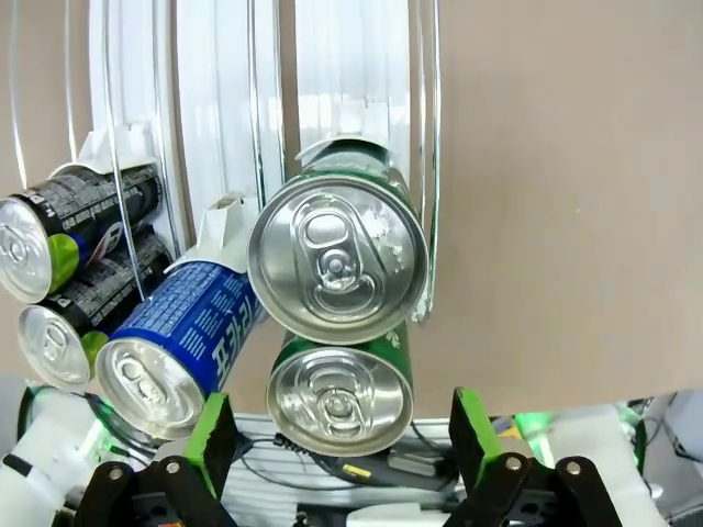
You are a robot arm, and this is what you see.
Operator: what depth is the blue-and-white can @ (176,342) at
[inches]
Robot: 5.3 inches
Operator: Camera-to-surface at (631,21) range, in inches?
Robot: 7.1 inches
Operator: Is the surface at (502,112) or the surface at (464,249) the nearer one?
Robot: the surface at (502,112)
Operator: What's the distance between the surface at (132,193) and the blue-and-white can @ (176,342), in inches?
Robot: 4.6 inches
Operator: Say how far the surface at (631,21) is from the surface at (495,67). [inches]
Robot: 4.5 inches
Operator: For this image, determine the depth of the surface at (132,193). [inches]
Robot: 8.0 inches
